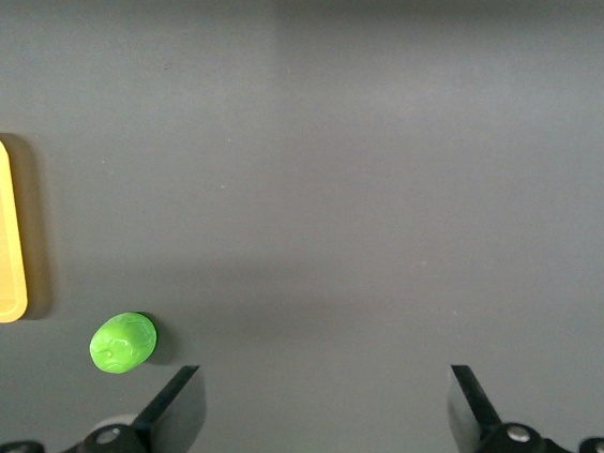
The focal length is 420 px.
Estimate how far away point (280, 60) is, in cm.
52.2
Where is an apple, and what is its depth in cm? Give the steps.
Pixel: (121, 342)
Opposite edges: (110, 319), (137, 367)
Apparent size = √((137 − 110)² + (367 − 319)²) = 55 px
True size ≈ 7.5 cm
Depth = focal length × true size / apparent size = 420 × 7.5 / 55 = 57.3 cm
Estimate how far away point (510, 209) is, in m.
0.555
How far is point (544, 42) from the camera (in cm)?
51.2
